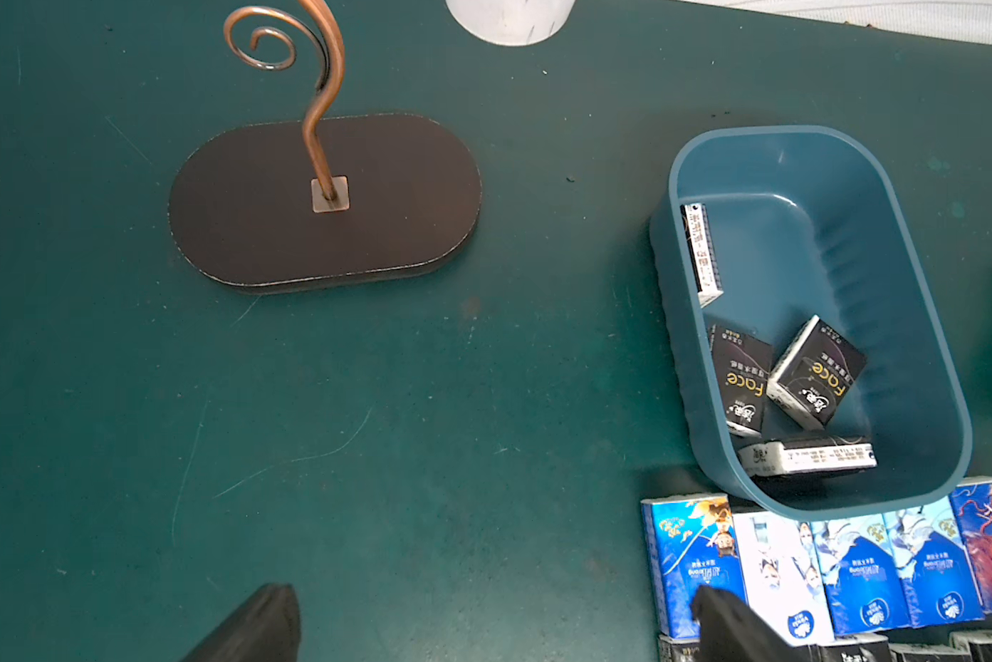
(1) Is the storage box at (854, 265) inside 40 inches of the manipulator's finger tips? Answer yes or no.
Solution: yes
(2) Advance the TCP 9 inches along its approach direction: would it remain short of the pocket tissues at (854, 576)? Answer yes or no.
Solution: no
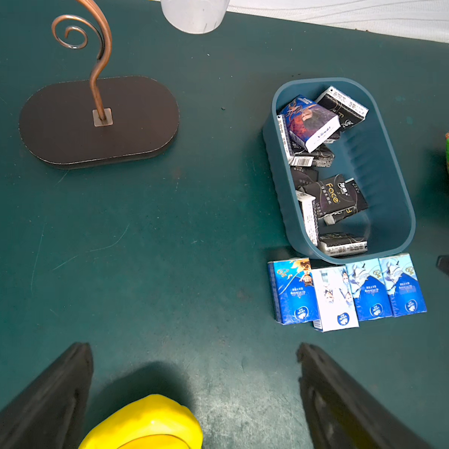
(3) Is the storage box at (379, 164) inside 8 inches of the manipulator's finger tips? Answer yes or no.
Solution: no
